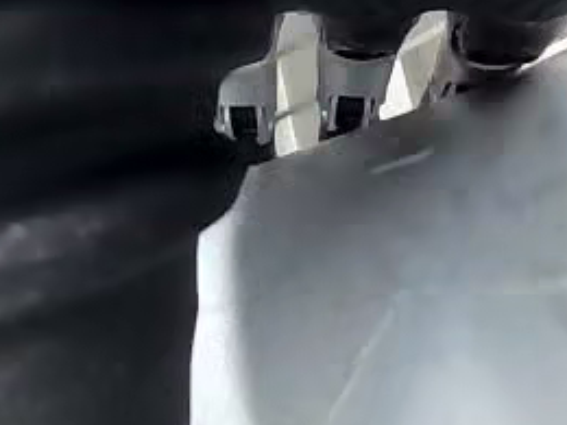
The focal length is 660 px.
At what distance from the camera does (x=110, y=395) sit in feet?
0.193

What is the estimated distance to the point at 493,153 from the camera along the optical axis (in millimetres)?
115

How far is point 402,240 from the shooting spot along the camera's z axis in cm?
11.4

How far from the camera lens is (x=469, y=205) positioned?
0.114 metres

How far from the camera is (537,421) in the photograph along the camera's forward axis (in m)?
0.109

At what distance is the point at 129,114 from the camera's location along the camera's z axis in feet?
0.173

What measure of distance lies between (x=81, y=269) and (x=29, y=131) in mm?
11

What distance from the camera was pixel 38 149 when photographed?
49mm

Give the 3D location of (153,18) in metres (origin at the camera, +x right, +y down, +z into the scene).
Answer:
(-0.010, -0.015, 0.052)

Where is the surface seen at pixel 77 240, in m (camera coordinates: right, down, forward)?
(-0.016, 0.002, 0.050)

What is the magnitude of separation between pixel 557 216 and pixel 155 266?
7.9cm

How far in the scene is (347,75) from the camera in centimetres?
13.1

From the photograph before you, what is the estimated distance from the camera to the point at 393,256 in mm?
114

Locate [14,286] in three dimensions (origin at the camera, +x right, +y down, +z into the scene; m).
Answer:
(-0.021, 0.006, 0.050)
